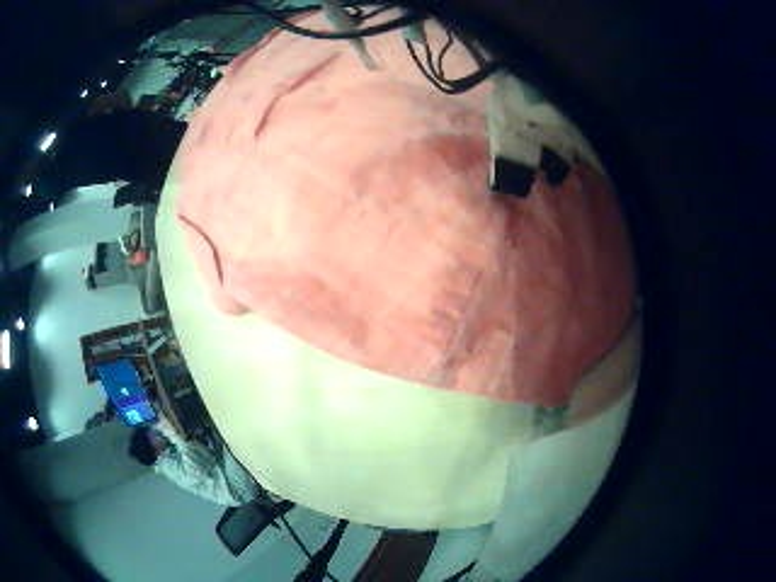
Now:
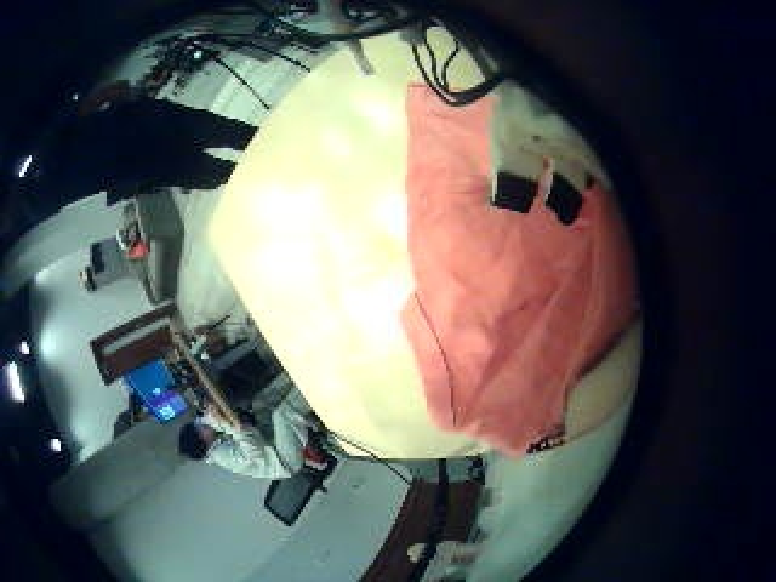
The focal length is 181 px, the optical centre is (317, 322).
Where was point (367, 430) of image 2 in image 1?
[249, 452]
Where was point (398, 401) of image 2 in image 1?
[253, 405]
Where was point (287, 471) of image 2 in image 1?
[235, 497]
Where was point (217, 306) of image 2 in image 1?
hidden
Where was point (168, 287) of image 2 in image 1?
[162, 298]
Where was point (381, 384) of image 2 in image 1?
[231, 373]
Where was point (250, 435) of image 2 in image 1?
[193, 450]
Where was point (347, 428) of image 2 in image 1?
[235, 445]
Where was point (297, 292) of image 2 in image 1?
[176, 260]
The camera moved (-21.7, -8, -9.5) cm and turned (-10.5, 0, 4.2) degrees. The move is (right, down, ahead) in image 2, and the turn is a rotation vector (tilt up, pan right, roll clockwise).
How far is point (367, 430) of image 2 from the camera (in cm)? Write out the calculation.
In image 1: (249, 452)
Lens distortion: too large to triangulate
Estimated depth ≈ 38.3 cm
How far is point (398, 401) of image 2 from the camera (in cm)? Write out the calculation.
In image 1: (253, 405)
Lens distortion: too large to triangulate
Estimated depth ≈ 30.0 cm
